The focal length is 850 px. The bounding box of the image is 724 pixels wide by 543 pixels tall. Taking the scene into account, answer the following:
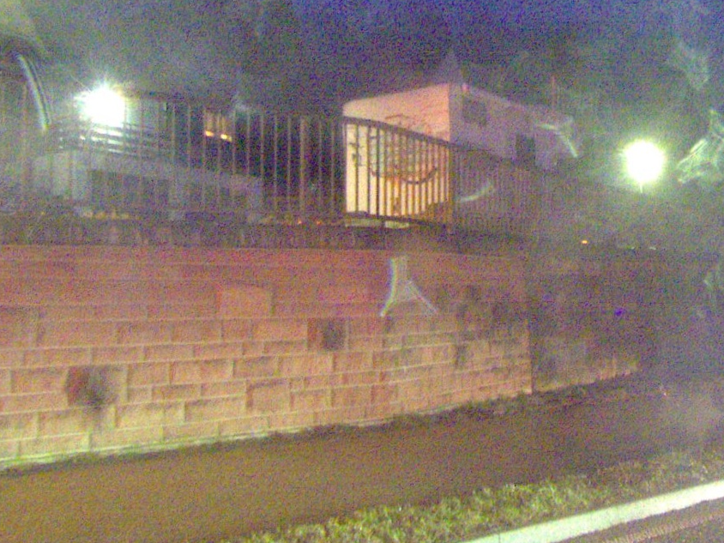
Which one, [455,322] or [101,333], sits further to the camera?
[455,322]

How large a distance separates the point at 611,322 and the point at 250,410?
7157mm

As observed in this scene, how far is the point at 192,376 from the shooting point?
7010mm

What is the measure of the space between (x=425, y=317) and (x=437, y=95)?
6081 mm

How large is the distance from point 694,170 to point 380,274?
59.7m

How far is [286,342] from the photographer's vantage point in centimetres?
746

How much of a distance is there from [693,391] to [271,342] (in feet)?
18.2

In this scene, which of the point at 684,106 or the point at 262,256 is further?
the point at 684,106

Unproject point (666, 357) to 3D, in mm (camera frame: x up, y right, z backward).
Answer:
(-1448, 5359, -14458)

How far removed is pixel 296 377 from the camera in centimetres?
750

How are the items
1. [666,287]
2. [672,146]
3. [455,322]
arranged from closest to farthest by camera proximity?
[455,322]
[666,287]
[672,146]

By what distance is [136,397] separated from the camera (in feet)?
22.2

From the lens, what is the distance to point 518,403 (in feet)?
29.8

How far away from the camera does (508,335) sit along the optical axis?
32.9 ft

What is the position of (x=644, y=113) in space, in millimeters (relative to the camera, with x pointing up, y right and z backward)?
(11956, 22193, -64793)

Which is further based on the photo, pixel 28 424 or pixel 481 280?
pixel 481 280

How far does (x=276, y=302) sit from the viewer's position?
7430mm

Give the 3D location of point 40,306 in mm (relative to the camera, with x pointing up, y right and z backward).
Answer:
(-242, -2288, -6429)

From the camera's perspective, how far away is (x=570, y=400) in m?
9.35

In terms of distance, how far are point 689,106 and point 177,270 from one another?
63.7 meters

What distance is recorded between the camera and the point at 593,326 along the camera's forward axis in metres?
12.0

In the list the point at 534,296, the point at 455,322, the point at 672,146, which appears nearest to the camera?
the point at 455,322

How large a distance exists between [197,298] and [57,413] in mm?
1316
